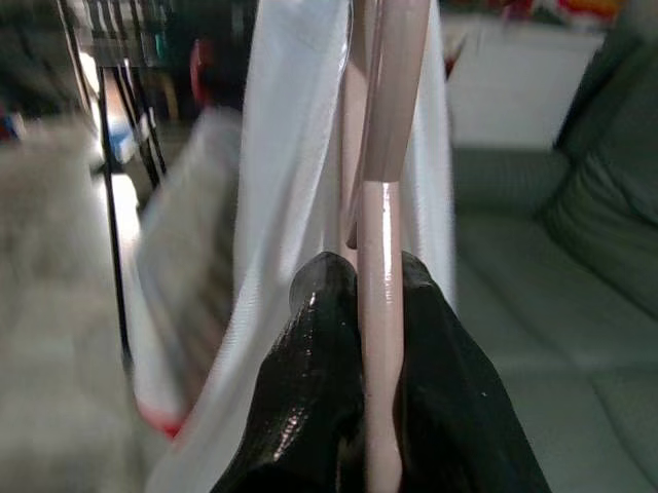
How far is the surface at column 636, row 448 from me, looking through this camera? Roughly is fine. Roughly 55 cm.
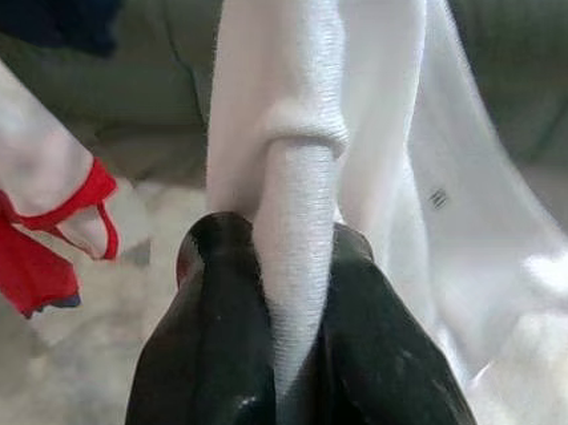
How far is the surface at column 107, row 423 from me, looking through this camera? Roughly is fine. Roughly 73 cm.
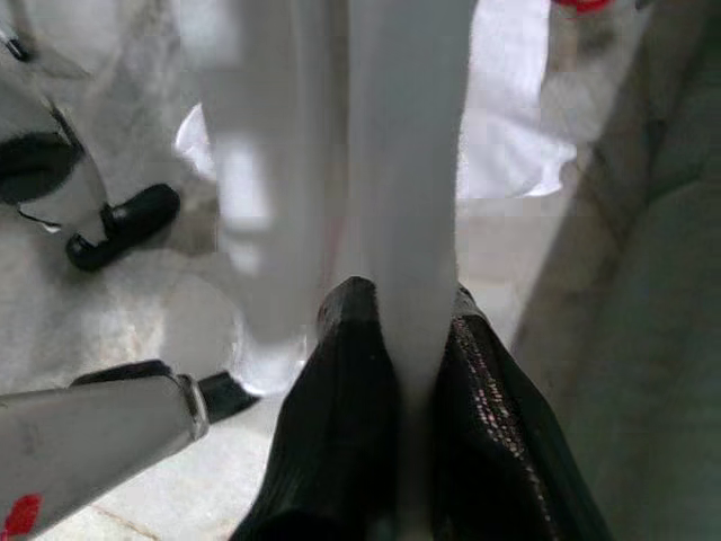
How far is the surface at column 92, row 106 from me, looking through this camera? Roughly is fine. Roughly 75 cm.
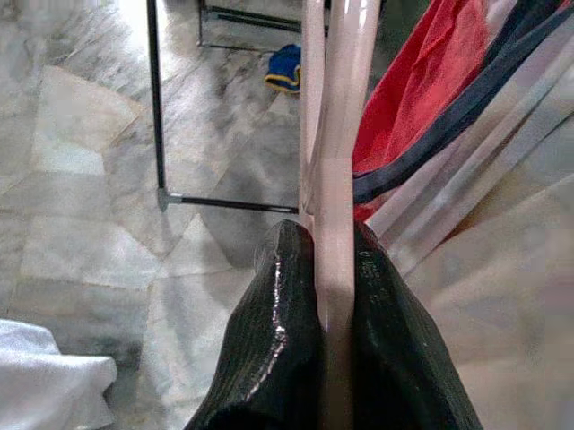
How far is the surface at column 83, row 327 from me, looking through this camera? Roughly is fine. Roughly 69 cm.
